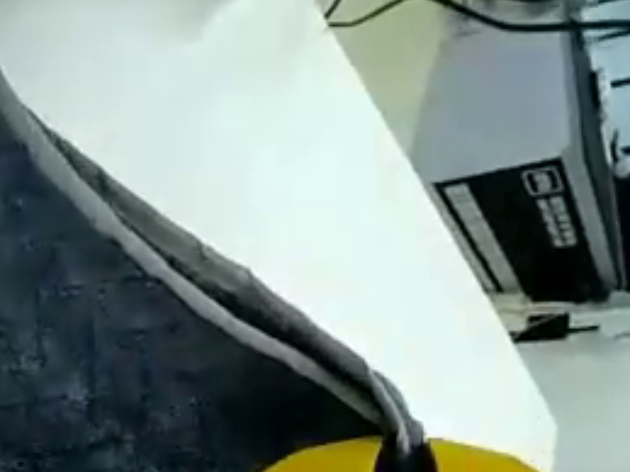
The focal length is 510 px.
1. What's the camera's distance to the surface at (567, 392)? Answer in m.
about 2.168 metres
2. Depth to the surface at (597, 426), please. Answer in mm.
about 1988 millimetres
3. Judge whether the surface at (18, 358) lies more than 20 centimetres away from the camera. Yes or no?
no
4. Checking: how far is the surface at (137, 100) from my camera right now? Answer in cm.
about 22.5 centimetres
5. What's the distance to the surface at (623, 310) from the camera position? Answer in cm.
about 196.4 centimetres
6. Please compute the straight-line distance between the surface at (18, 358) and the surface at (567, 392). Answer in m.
about 2.509 metres
